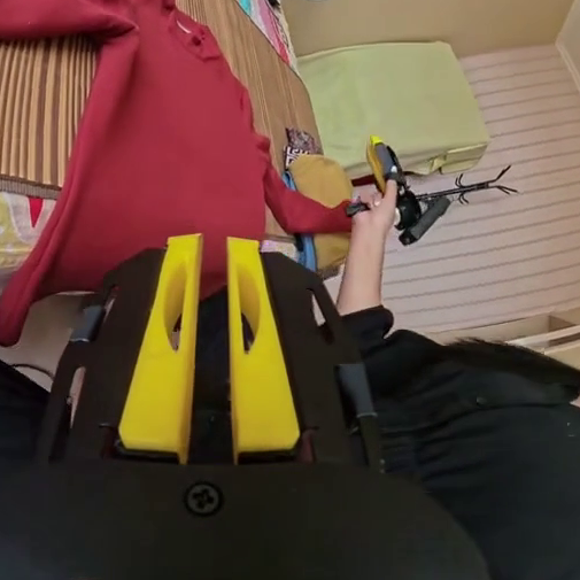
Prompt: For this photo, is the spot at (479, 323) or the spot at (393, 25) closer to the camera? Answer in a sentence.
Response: Measured from the camera, the closer of the spot at (479, 323) and the spot at (393, 25) is the spot at (393, 25).

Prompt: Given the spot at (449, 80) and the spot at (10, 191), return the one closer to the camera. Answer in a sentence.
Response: Of the spot at (449, 80) and the spot at (10, 191), the one in front from the camera's view is the spot at (10, 191).

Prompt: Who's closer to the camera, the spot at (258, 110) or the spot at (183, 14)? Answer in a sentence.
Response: In this photo, of the spot at (258, 110) and the spot at (183, 14), the one closer to the camera is the spot at (183, 14).

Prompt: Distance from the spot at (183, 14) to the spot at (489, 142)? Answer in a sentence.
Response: The distance separating the spot at (489, 142) and the spot at (183, 14) is roughly 295cm.

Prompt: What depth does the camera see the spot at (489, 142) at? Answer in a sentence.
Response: The spot at (489, 142) has a depth from the camera of 252cm.

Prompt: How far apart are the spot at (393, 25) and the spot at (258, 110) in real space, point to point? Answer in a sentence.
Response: Going straight from the spot at (393, 25) to the spot at (258, 110) covers 216cm.

